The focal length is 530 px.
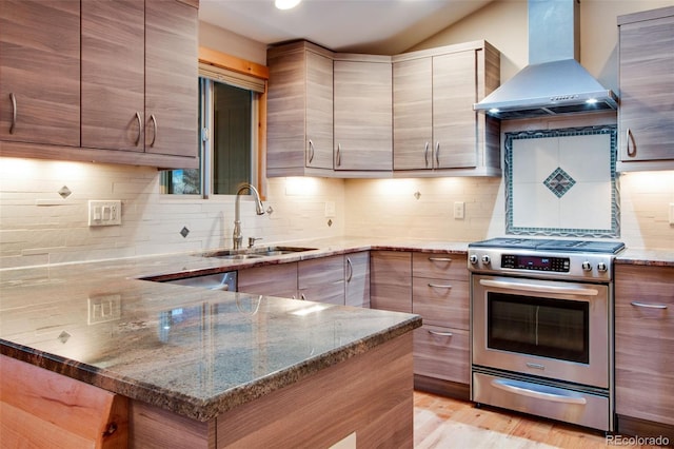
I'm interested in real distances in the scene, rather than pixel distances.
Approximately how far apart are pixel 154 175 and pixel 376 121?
163cm

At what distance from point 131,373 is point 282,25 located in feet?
9.58

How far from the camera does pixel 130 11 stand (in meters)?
2.42

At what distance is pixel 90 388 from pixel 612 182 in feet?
10.6

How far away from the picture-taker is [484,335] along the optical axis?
312 centimetres

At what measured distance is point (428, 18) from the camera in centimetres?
373

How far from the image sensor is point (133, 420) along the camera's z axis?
0.86 metres

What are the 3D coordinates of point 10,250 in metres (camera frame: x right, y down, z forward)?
(-1.40, 0.11, 2.28)

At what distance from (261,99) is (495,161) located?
1.67 metres

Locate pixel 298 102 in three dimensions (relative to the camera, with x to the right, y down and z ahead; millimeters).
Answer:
(-258, -815, 3561)

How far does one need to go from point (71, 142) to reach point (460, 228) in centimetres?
262

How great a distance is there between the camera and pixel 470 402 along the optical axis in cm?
322

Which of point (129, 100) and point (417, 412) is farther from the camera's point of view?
point (417, 412)

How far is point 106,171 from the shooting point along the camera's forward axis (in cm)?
265

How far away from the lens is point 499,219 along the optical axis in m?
3.70

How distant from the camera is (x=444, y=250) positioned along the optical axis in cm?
326

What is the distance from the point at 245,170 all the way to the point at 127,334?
2.64 meters

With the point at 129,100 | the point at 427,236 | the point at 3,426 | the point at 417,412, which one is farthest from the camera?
the point at 427,236

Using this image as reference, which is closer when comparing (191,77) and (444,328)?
(191,77)

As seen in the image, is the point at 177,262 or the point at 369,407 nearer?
the point at 369,407

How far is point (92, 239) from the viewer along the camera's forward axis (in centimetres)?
259

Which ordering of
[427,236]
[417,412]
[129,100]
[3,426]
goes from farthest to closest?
[427,236] > [417,412] > [129,100] > [3,426]

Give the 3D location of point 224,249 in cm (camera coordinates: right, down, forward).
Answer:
(-69, 15, 329)
